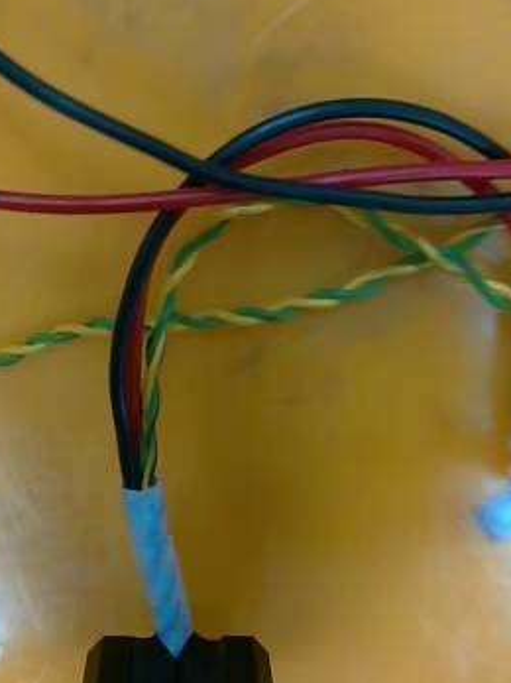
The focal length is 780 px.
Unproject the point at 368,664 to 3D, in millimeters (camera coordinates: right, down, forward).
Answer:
(16, 45, 114)

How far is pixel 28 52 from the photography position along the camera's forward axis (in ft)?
0.266

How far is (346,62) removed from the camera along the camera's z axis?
0.081 m

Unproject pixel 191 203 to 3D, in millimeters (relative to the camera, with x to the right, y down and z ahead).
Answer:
(-7, -15, 83)

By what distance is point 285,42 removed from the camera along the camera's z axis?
0.264 feet

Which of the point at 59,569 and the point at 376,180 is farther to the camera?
the point at 59,569

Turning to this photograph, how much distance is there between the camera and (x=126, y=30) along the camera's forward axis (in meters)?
0.080

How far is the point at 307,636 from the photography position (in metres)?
0.112

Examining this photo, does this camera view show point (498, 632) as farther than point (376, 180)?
Yes

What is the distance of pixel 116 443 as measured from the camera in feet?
0.329

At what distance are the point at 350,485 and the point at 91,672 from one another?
0.132 feet

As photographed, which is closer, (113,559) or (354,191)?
(354,191)

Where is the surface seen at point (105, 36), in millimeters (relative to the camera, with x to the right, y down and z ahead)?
(-16, -33, 80)

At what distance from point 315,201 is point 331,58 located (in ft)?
0.051

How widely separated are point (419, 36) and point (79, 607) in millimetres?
87

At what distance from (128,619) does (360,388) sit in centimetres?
4.8

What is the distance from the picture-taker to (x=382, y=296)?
0.301 feet

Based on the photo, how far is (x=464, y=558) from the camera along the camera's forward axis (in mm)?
106

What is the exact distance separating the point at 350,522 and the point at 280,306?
32 mm

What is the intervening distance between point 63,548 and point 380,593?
43 mm

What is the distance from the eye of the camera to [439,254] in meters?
0.089
